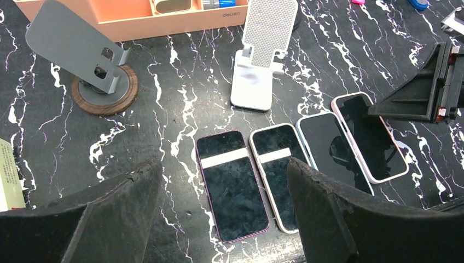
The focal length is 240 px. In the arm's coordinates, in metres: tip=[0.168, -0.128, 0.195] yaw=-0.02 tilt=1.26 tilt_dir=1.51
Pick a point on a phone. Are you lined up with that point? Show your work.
Phone: at (227, 172)
Going straight down, the gripper lands at: (206, 197)
Gap right in the image ≈ 0.027 m
Gap up in the image ≈ 0.034 m
Image right, in the arm's axes = (cos(yaw), sin(yaw)) = (cos(-0.02), sin(-0.02)) = (1.000, -0.020)
Image up, in the arm's axes = (-sin(yaw), cos(yaw)) = (0.020, 1.000)
Move = gap right × image right + gap up × image up = 0.027 × (1.000, -0.020) + 0.034 × (0.020, 1.000) = (0.028, 0.033) m
Target = tip + move = (0.168, -0.128) + (0.028, 0.033) = (0.196, -0.095) m
Length of the move = √(0.028² + 0.033²) = 0.043 m
Lined up (within 0.02 m)? 0.043 ≥ 0.02, so no
